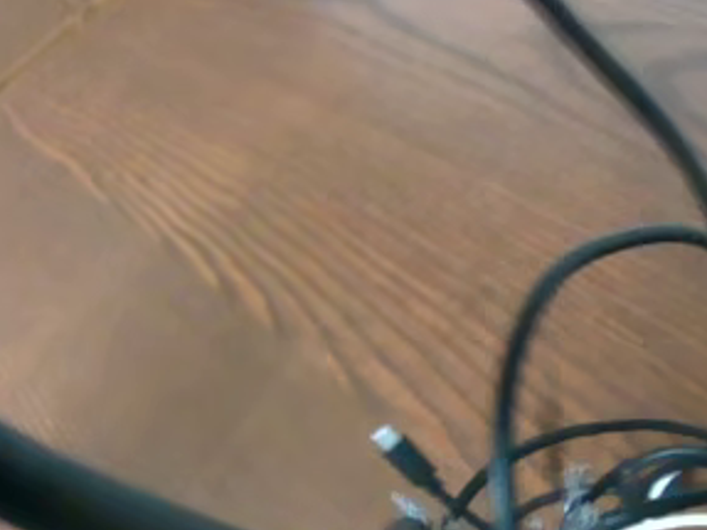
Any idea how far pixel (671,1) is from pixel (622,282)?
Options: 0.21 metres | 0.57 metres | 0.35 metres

0.21 metres

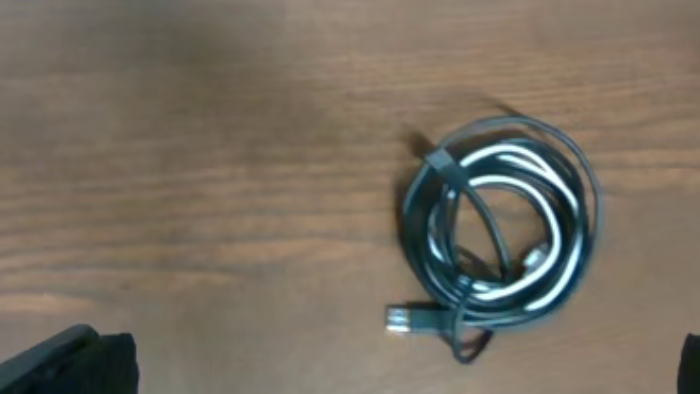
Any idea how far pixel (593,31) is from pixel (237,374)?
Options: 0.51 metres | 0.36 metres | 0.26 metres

0.36 metres

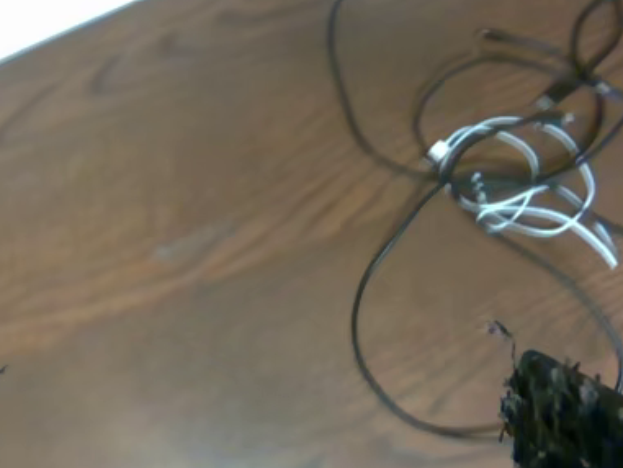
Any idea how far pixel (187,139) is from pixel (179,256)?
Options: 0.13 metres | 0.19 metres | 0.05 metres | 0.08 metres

0.13 metres

